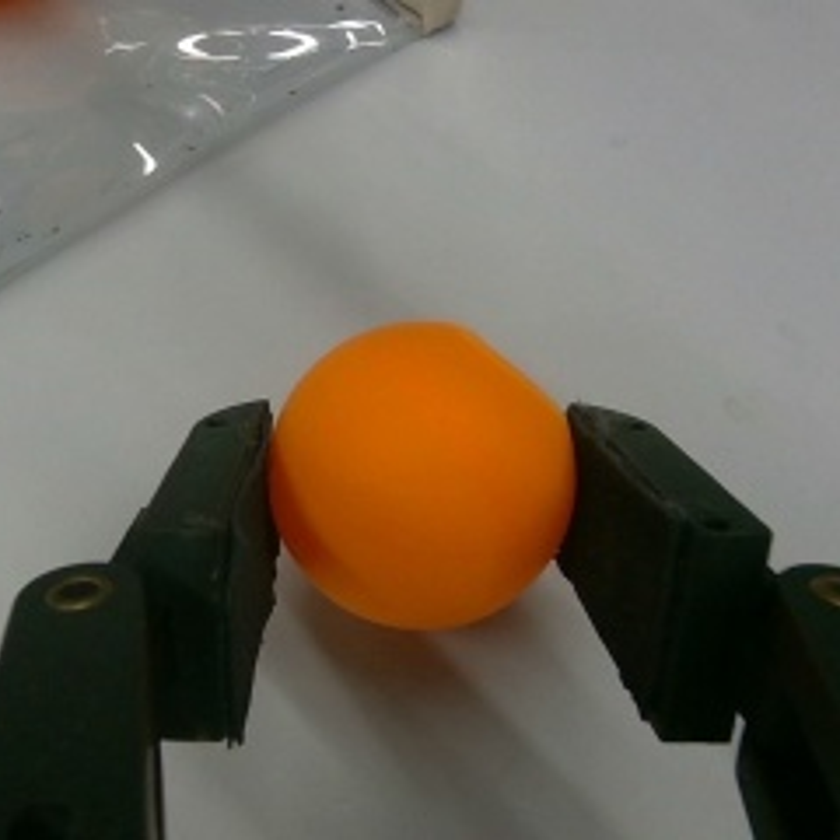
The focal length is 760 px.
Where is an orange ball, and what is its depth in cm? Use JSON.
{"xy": [421, 449], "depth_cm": 7.4}
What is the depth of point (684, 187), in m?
0.157
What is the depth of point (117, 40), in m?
0.172
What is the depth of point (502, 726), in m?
0.112
